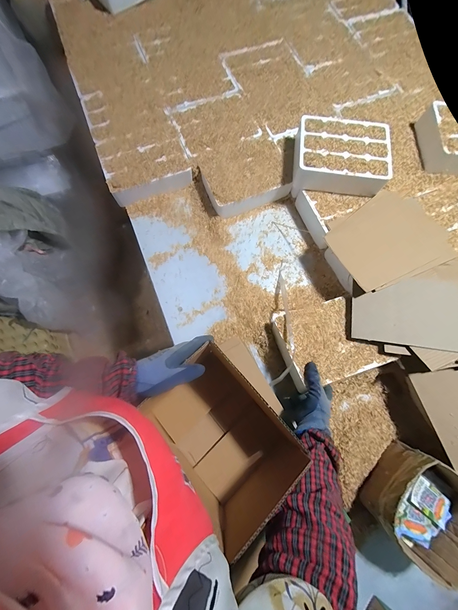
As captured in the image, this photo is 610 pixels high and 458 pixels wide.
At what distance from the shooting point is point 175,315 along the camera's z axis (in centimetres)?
66.9

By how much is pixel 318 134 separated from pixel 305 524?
832mm

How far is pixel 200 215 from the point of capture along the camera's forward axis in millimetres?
747

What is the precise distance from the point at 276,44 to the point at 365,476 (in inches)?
52.09

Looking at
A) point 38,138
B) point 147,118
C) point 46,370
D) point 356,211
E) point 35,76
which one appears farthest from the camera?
point 38,138

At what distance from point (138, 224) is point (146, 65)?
1.752 feet

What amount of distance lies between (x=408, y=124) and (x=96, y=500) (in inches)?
43.63

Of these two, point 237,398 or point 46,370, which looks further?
point 237,398

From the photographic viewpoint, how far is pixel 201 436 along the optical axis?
0.535 m

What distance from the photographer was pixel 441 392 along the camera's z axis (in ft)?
1.778

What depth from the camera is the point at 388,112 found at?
2.525ft

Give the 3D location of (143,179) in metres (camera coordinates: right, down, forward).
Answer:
(-0.243, -0.358, 0.700)

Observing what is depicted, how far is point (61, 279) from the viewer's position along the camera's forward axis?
1196 mm

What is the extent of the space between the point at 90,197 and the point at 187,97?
86.4cm

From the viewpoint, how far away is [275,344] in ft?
2.087

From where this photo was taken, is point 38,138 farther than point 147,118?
Yes

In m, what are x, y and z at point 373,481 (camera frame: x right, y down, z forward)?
(0.327, 0.400, 0.555)

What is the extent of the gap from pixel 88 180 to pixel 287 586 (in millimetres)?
1629

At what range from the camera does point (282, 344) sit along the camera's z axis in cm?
63.1

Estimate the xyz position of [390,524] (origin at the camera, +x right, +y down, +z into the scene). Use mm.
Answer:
(310, 421, 469)

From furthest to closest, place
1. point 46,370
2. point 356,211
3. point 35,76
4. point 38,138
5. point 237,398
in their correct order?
point 38,138, point 35,76, point 356,211, point 237,398, point 46,370

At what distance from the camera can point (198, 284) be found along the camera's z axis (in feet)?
2.277

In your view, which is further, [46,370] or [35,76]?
[35,76]
